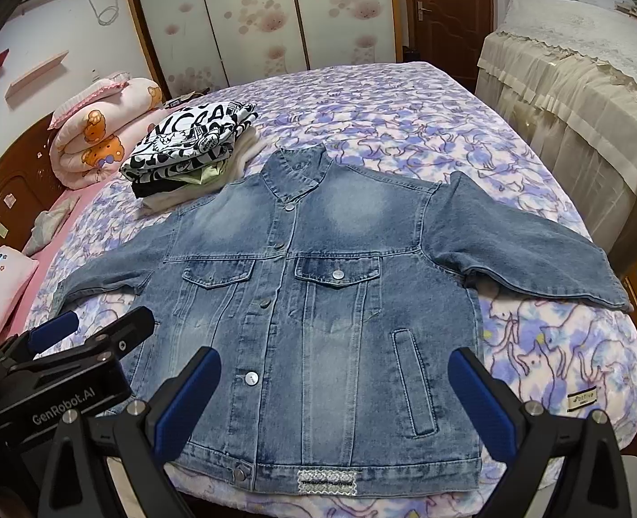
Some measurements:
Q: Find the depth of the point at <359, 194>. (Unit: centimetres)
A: 49.4
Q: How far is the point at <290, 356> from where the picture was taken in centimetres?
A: 31.7
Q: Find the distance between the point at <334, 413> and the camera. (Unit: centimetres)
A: 27.0
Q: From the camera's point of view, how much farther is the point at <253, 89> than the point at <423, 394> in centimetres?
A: 97.9
